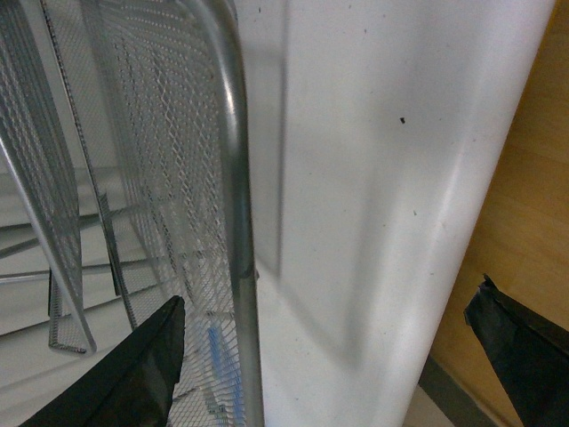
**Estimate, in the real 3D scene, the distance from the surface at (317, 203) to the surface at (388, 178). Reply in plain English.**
~6.6 cm

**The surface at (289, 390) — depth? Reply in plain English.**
It's 34.7 cm away.

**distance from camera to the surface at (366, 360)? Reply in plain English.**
The depth is 21.7 cm.

